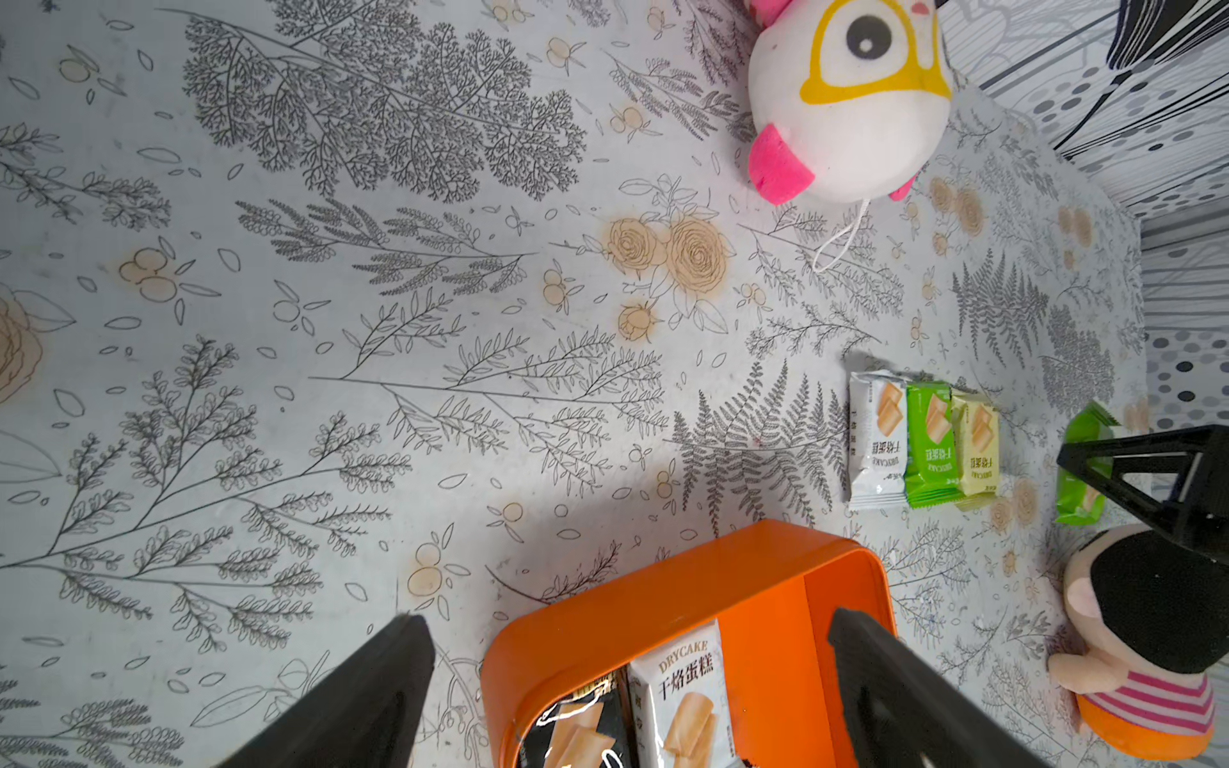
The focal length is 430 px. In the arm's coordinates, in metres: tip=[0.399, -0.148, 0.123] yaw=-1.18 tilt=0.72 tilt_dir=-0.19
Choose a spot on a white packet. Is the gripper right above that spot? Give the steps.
White packet: at (680, 705)
Going straight down, the gripper lands at: (516, 533)
Offset right in the picture ≈ 0.064 m
Offset up in the picture ≈ -0.066 m
Picture right, in the arm's axes = (cos(yaw), sin(yaw)) = (cos(-1.18), sin(-1.18)) = (0.381, -0.925)
Picture up, in the arm's axes = (-sin(yaw), cos(yaw)) = (0.925, 0.381)
Move = offset right × picture right + offset up × picture up = 0.064 × (0.381, -0.925) + (-0.066) × (0.925, 0.381) = (-0.037, -0.084) m
Goal = tip + move = (0.399, -0.148) + (-0.037, -0.084) = (0.362, -0.232) m
Length of the move = √((-0.037)² + (-0.084)²) = 0.092 m
Lined up (within 0.02 m)? 0.092 ≥ 0.02, so no
